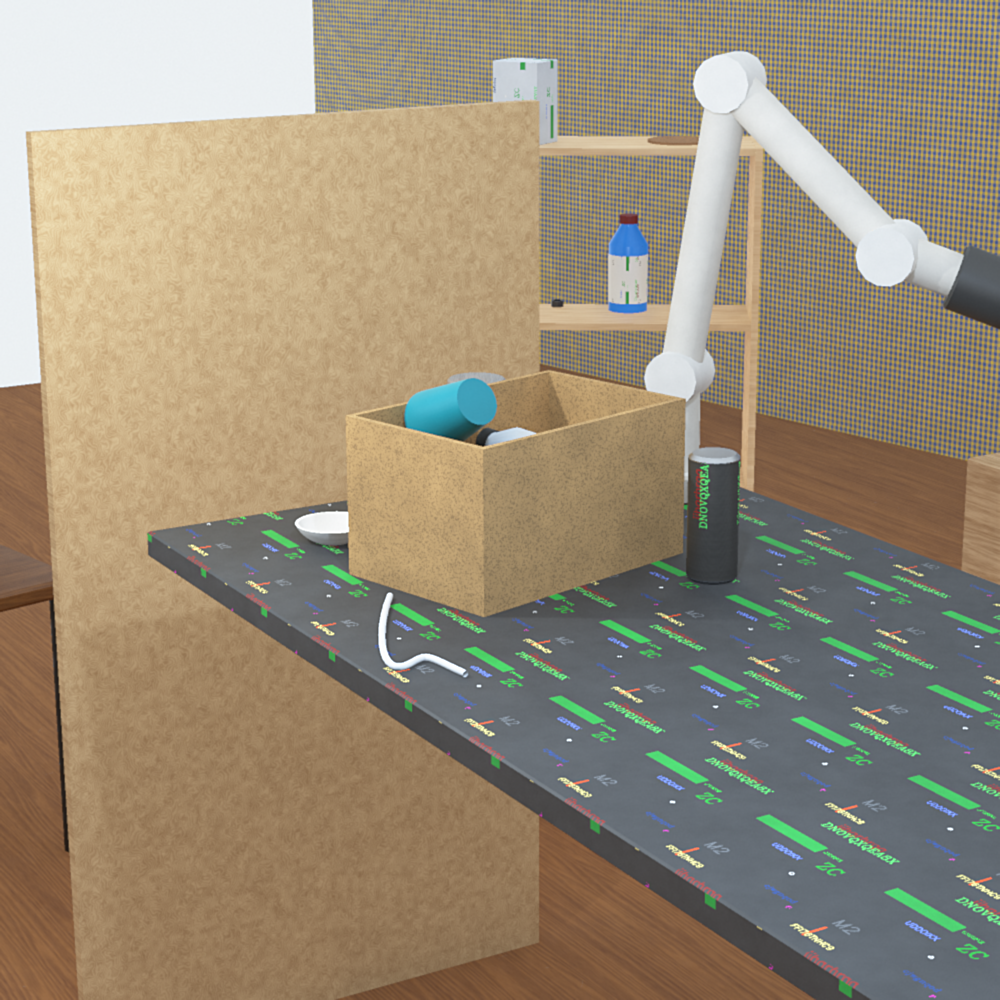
Estimate the camera's range to the spot at (736, 203). In m, please. Digits only. Answer: 6.37
Compare the depth of the spot at (780, 843) and the cup at (452, 409). Which is farther? Answer: cup at (452, 409)
Looking at this photo, what's the depth of the bowl at (325, 527)? In m, please. Digits only. Answer: 2.46
